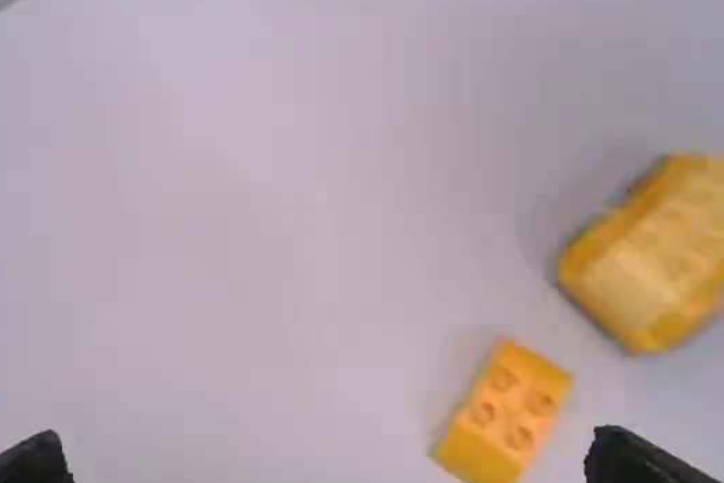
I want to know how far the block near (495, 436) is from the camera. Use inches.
8.1 in.
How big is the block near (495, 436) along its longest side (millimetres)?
59 mm.
